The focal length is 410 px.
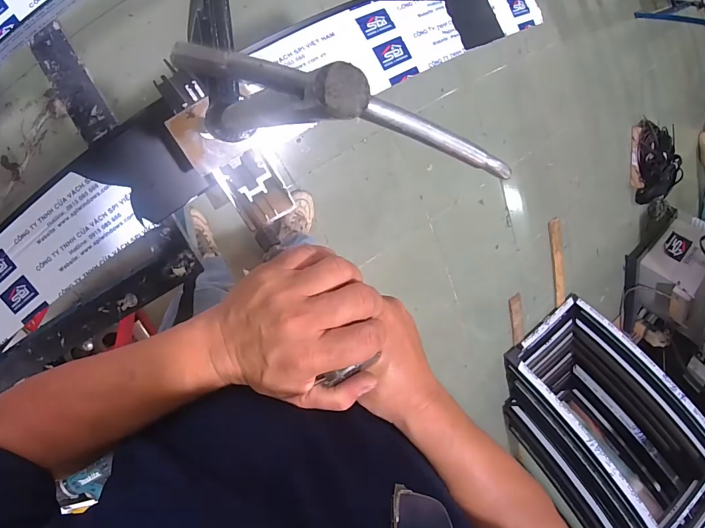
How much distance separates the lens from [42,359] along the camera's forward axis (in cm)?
41.2

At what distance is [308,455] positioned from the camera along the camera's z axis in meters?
0.24

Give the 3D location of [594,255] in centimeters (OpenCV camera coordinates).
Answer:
(157.0, -10.9, 227.2)

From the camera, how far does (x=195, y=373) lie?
28.1cm

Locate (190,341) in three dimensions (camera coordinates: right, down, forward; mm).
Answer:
(-121, 58, 287)

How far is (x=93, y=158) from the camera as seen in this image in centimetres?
34.6

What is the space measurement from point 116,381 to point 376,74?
15.91 inches

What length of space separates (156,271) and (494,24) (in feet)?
1.84

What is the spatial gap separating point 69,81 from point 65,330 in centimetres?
31.5

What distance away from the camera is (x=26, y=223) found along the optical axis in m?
0.32

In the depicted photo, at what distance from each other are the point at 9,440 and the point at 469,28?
0.66 m

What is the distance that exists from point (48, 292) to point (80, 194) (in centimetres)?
12.0

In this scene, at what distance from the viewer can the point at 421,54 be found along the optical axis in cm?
44.3

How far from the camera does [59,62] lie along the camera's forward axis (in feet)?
1.06

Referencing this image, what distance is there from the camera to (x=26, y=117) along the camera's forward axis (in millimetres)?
889

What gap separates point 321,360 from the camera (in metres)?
0.26

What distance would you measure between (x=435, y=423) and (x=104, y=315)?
1.325 ft

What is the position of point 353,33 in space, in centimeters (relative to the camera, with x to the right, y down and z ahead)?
(1.8, -25.6, 40.4)
